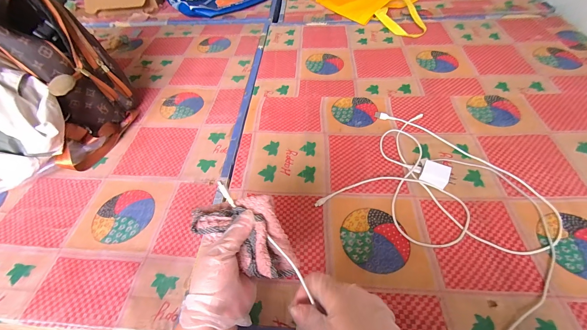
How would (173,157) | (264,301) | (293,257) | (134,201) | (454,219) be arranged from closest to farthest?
(293,257) < (264,301) < (454,219) < (134,201) < (173,157)

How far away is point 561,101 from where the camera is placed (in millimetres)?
604

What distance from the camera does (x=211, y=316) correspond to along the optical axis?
10.27 inches

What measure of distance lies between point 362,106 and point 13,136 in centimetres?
68.9

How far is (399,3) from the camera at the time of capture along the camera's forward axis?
87.9cm

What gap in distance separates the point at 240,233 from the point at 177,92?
21.64 inches

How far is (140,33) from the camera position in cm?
93.4

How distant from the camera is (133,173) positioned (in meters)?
0.54

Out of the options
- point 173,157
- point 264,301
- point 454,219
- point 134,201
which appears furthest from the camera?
point 173,157

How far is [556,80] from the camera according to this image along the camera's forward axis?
0.65 m

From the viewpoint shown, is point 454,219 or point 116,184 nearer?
point 454,219

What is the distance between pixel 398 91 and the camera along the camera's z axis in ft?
2.14

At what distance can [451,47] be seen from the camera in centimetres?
75.5

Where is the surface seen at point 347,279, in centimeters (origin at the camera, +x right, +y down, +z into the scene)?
(8.2, 17.4, 39.0)

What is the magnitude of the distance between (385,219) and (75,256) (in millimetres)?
535

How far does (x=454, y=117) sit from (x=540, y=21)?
57.9 centimetres

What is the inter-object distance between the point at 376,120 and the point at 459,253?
31.6 cm

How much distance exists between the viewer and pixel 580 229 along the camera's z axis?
0.42m

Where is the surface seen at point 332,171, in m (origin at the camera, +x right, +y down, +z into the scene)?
(0.079, 0.012, 0.513)

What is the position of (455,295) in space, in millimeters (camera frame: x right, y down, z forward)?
(232, 187, 367)

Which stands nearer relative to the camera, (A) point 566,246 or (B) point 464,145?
(A) point 566,246

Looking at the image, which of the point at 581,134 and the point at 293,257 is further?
the point at 581,134

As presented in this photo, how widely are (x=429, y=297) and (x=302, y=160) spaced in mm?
313
